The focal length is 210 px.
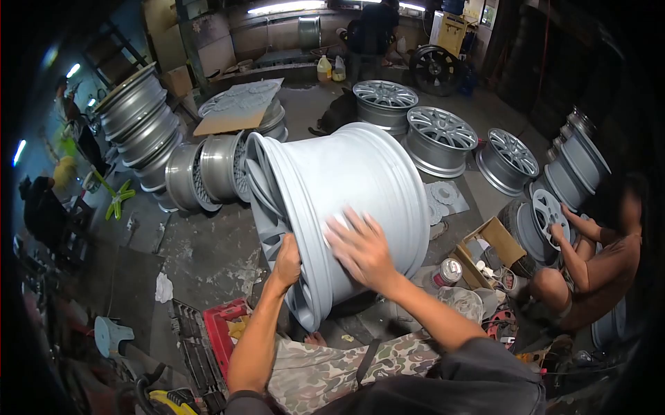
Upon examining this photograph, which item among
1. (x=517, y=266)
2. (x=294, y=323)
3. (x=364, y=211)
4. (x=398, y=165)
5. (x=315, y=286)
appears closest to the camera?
(x=315, y=286)

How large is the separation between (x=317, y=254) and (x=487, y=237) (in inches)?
40.84

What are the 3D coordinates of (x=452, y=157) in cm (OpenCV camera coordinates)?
(75.7, -38.4, 122.2)

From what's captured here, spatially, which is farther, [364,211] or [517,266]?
[517,266]

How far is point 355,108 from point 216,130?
1.09 metres

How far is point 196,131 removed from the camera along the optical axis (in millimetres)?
858

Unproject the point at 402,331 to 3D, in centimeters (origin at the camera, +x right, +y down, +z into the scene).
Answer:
(26.7, 48.2, 76.2)

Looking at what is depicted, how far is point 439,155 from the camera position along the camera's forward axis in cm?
118.1

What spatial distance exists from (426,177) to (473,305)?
91.1cm

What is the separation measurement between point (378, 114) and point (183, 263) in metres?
1.54

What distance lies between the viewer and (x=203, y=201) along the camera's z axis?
96.5cm

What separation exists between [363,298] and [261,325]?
0.54 metres

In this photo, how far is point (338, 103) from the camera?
62.32 inches

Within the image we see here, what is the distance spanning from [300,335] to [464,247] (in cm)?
75.8

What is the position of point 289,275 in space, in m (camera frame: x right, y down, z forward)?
(-0.081, 0.099, 0.341)

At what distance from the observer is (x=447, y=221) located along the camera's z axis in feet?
3.47

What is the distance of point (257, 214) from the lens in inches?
29.14

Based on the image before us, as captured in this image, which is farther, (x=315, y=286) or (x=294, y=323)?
(x=294, y=323)

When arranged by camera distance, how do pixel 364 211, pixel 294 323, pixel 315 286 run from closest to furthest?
1. pixel 315 286
2. pixel 364 211
3. pixel 294 323

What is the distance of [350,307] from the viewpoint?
0.78 metres

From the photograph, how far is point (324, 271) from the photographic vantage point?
357 millimetres

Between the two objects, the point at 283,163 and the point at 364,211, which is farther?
the point at 364,211

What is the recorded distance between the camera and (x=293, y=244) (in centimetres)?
33.3
